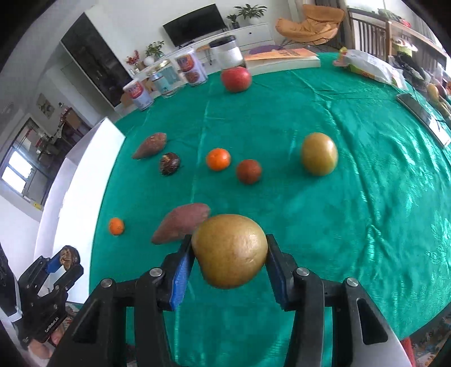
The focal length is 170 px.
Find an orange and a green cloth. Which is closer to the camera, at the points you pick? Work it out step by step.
Orange: at (218, 158), depth ~ 24.0 cm
Green cloth: at (373, 221), depth ~ 14.6 cm
Depths: 14.6 < 24.0
Answer: green cloth
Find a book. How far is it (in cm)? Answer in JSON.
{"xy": [279, 60], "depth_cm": 34.2}
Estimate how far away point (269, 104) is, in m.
0.297
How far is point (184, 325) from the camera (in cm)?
16.2
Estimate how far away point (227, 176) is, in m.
0.246
